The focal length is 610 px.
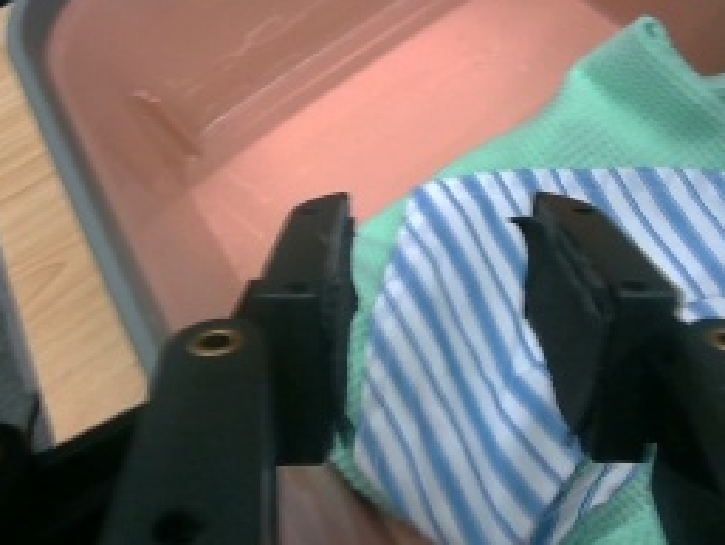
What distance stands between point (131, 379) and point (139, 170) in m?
0.075

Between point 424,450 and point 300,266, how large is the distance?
82 mm

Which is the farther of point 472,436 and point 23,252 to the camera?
point 23,252

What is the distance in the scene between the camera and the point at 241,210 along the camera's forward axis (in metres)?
0.236

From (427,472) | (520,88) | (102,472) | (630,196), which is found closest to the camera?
(102,472)

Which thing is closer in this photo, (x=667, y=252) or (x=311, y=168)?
(x=667, y=252)

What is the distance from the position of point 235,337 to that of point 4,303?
3.988 ft

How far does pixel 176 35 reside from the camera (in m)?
0.222

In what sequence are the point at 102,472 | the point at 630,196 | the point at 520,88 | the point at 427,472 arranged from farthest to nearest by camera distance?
the point at 520,88 > the point at 630,196 > the point at 427,472 > the point at 102,472

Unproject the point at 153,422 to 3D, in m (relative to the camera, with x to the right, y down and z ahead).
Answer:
(-0.021, 0.015, 0.064)

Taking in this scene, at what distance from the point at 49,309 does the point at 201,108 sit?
0.324 feet

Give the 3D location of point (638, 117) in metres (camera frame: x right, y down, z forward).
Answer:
(0.084, -0.047, 0.179)

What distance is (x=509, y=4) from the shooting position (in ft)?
0.805

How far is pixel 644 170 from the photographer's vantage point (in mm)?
173

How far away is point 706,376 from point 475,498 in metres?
0.091

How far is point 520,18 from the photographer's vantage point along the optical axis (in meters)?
0.241

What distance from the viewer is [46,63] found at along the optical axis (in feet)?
0.599

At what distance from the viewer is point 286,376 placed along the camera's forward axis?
82mm

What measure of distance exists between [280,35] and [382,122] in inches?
2.16

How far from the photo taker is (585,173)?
0.178 m

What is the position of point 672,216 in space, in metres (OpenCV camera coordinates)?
(0.087, -0.016, 0.166)

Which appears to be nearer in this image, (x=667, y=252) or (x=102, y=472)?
(x=102, y=472)

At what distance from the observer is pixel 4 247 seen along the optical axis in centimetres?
26.5
